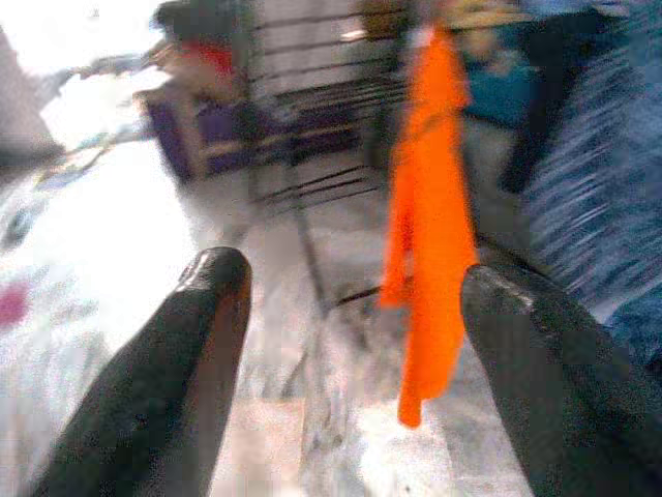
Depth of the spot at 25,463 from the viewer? approx. 87.0 cm
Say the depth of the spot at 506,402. approx. 7.7 cm
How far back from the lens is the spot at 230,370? approx. 7.9 cm
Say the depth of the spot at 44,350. approx. 114.0 cm
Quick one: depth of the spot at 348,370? approx. 101.7 cm
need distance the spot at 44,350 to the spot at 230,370 approx. 133.8 cm
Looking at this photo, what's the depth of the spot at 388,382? approx. 97.8 cm
